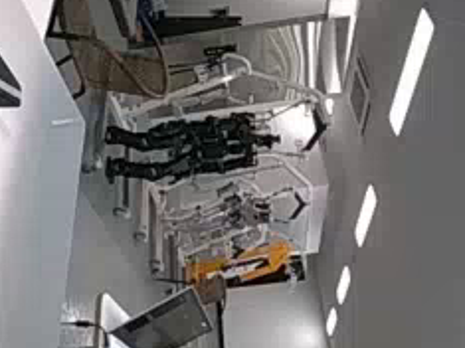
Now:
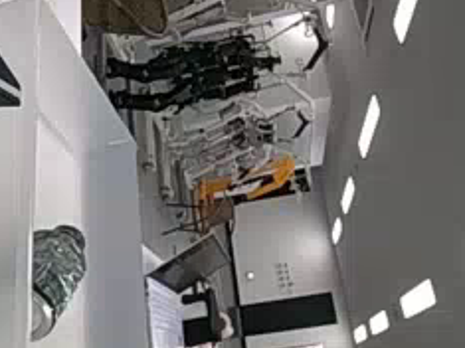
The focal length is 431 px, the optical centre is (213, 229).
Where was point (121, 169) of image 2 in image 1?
[62, 152]
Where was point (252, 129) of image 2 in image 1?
[248, 207]
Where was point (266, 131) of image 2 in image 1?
[262, 210]
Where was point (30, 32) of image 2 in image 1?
out of view
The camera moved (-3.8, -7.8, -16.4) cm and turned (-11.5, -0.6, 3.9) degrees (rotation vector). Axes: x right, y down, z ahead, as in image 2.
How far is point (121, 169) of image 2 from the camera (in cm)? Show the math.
In image 1: (62, 152)
Lens distortion: small
Corrected for the turn = (62, 152) rotated by (11.5, 0.6, -3.9) degrees = (51, 70)
Shift in y = 70 - 169 = -99 px
Pixels from centre = 70 - 229 = -159 px
Depth = (focal length · move down - pixels from centre · move ahead) / shift = (431 · (-7.8) - (-159) · (-16.4)) / (-99) = (-3361.8 - 2607.6) / (-99) = -5969.4 / (-99) = 60.3 cm
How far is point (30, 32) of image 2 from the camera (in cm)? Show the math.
In image 1: out of view, so can't triangulate
Depth ≈ 34.7 cm
